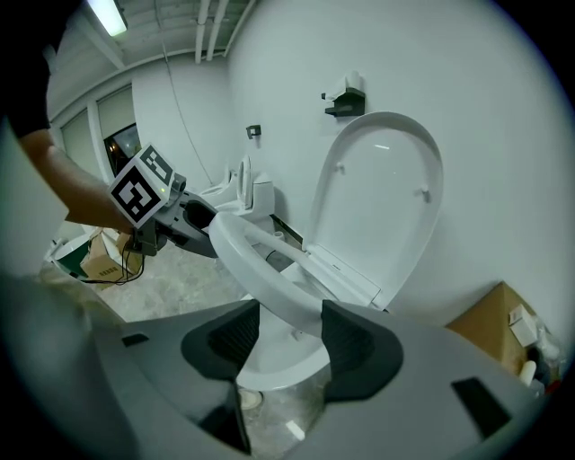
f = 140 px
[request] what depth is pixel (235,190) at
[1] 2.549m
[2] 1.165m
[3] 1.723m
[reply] 3
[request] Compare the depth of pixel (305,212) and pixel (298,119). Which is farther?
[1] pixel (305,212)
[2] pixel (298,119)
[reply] 1
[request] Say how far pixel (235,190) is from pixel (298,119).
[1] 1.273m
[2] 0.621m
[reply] 1
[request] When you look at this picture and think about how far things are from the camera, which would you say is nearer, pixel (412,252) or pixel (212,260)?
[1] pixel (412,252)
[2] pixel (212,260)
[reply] 1
